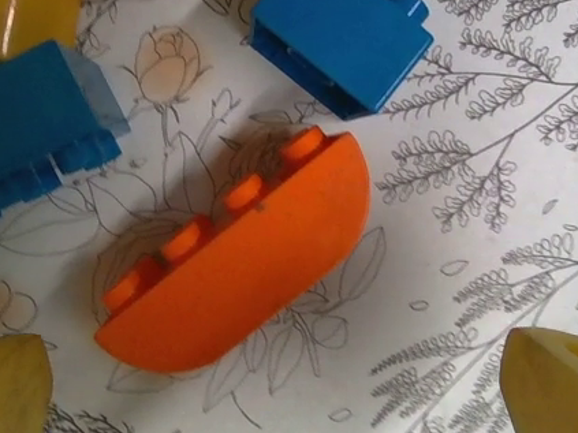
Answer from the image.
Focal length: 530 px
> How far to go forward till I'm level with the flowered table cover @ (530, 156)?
about 5.4 cm
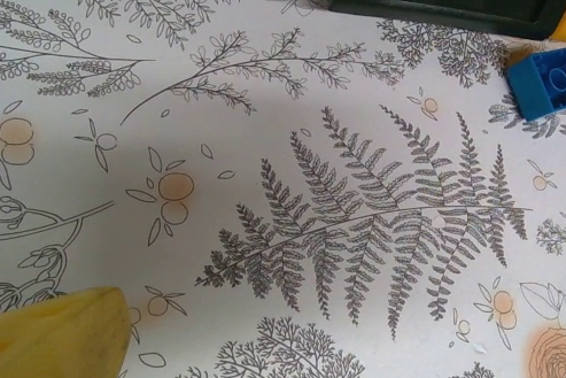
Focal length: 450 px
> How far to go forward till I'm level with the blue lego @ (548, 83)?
about 15.2 cm
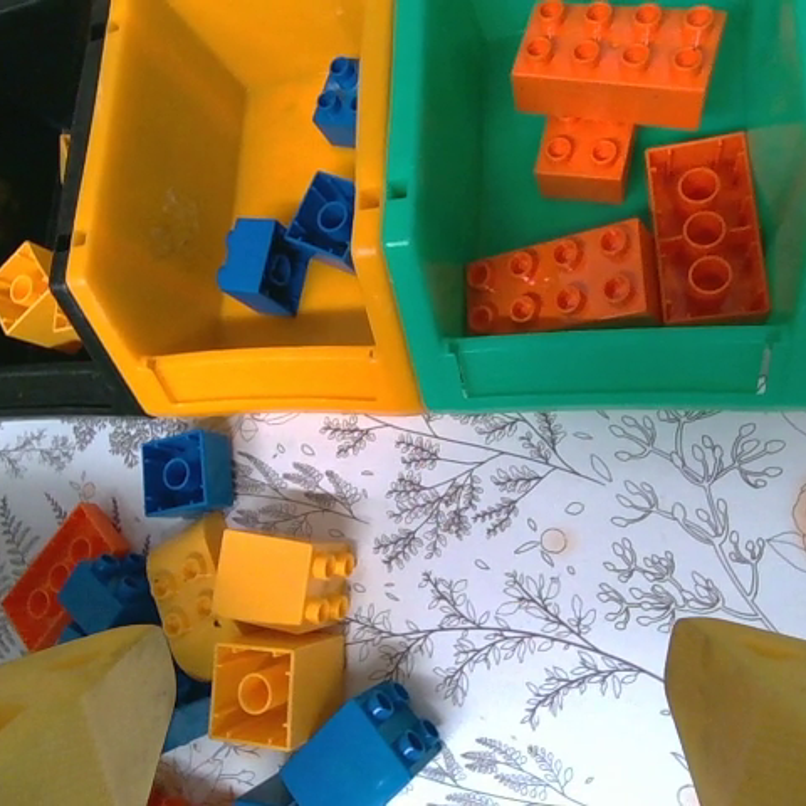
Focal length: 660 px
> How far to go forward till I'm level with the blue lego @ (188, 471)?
about 16.3 cm
